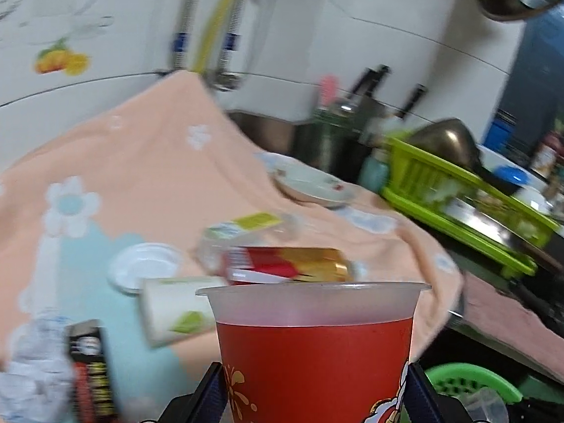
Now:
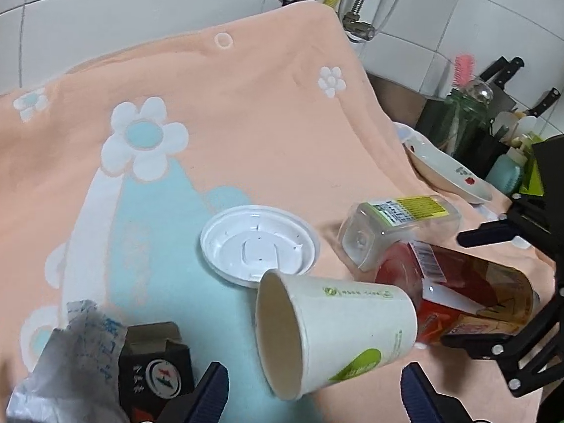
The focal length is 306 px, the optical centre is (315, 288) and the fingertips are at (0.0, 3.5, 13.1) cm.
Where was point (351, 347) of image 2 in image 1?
[178, 311]
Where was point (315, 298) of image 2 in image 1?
[157, 287]
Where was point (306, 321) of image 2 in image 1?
[150, 299]
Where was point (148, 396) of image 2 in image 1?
[80, 355]
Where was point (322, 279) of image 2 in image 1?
[174, 279]
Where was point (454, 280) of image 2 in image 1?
[261, 265]
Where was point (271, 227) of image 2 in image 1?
[154, 255]
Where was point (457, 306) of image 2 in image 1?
[261, 281]
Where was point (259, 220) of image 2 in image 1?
[146, 252]
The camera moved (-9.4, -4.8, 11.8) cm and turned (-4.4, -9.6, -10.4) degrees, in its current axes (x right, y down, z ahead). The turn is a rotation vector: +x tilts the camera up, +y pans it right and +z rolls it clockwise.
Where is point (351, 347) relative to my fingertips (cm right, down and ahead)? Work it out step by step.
Same point in image 1: (178, 311)
Lens distortion: too large to triangulate
Estimated depth ≈ 15.1 cm
Right of the camera = (x - centre x) · depth / focal length = (351 - 315) · 15.1 / 306 = 1.8 cm
Down from the camera = (y - centre y) · depth / focal length = (347 - 288) · 15.1 / 306 = 2.9 cm
From the fingertips = (right, down, depth) - fingertips = (1.8, 2.9, 15.1) - (0.0, 3.5, 13.1) = (1.8, -0.6, 2.0) cm
Between the fingers? no
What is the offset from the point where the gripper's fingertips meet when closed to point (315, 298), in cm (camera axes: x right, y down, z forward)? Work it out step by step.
Same point in image 1: (157, 287)
Lens distortion: too large to triangulate
Estimated depth ≈ 15.1 cm
Right of the camera = (x - centre x) · depth / focal length = (315 - 315) · 15.1 / 306 = 0.0 cm
Down from the camera = (y - centre y) · depth / focal length = (298 - 288) · 15.1 / 306 = 0.5 cm
From the fingertips = (right, down, depth) - fingertips = (0.0, 0.5, 15.1) - (0.0, 3.5, 13.1) = (0.0, -3.0, 2.0) cm
Between the fingers? no
